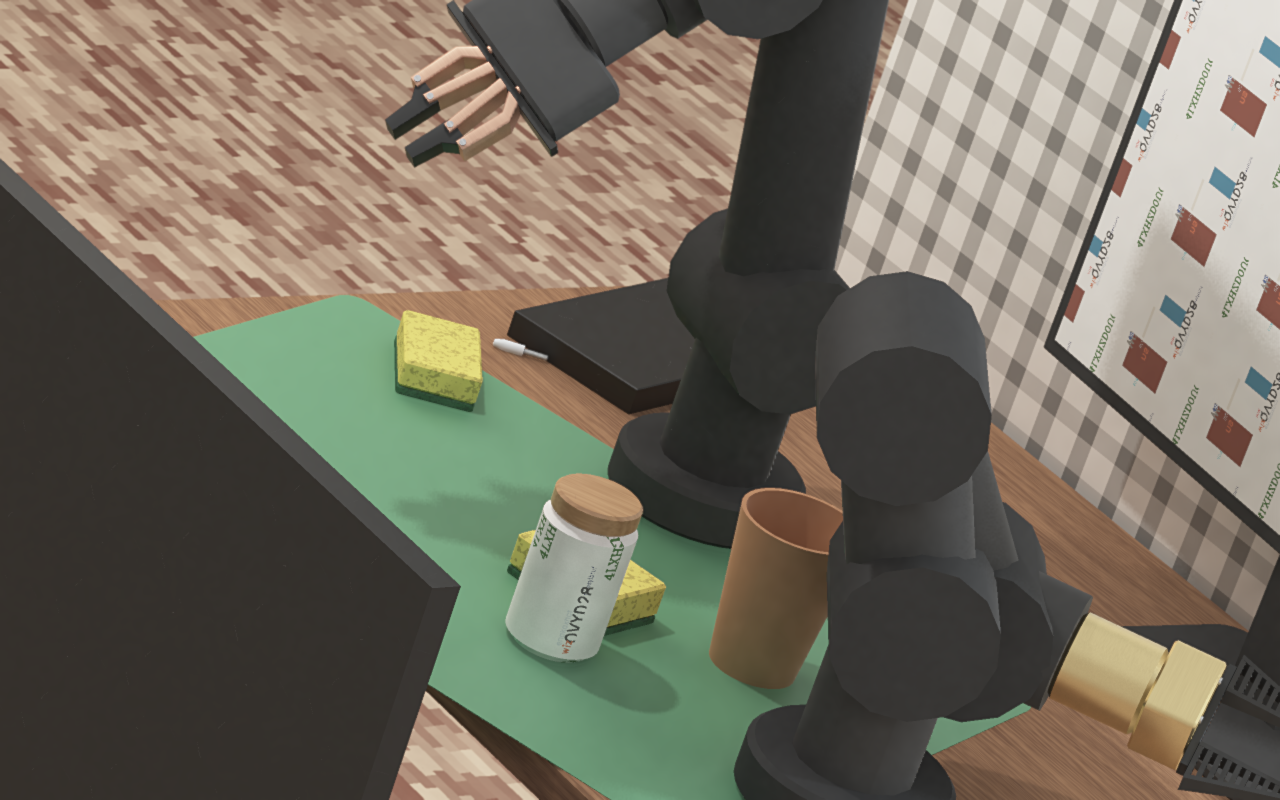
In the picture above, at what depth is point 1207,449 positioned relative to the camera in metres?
3.990

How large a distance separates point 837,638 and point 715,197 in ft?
10.891

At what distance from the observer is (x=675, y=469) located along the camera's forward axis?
3965 millimetres

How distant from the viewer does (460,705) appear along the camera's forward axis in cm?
367.6

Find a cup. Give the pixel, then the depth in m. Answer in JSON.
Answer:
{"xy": [774, 587], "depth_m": 3.750}

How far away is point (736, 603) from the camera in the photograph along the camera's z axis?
12.370 feet

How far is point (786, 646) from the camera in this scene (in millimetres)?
3773

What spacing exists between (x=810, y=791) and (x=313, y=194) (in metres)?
2.968

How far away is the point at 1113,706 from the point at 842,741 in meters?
0.177

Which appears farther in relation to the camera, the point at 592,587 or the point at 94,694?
the point at 592,587

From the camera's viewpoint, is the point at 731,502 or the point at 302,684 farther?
the point at 731,502

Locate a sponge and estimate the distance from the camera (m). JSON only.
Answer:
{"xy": [438, 361], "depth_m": 4.025}

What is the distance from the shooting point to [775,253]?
389.0cm

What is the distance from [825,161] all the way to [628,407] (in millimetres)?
324

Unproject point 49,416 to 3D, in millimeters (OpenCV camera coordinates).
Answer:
(-347, 10, 3417)

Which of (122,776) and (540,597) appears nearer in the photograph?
(122,776)

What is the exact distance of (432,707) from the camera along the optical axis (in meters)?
5.489

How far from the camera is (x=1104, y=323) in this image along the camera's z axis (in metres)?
4.077

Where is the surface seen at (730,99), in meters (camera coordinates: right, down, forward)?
(0.112, -0.370, 7.158)
